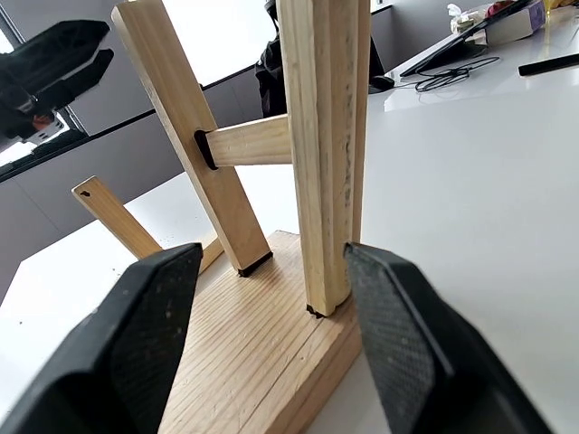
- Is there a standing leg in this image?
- yes
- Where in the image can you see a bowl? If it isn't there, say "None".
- None
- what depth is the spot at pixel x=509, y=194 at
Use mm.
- 234 millimeters or so.
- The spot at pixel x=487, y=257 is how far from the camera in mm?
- 191 millimeters.
